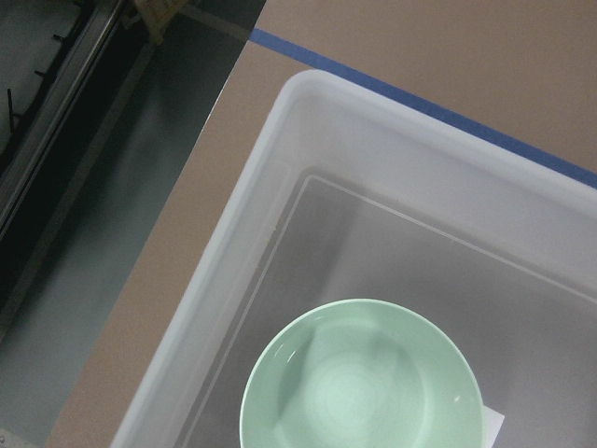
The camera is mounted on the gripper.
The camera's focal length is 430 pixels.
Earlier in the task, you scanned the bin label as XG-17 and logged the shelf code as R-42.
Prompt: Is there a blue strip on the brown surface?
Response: Yes, a blue strip runs across the brown surface.

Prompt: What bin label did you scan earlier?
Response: The bin label I scanned was XG-17.

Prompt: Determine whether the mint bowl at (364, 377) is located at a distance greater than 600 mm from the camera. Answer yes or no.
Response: No

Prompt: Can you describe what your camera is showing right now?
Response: I'm looking down at a translucent plastic bin with a round, pale green dish inside it, and a bit of something white shows beside the dish. The bin rests on a brown surface with a strip of blue tape running across it. Beyond the edge of that surface, a darker floor area is visible on the left.

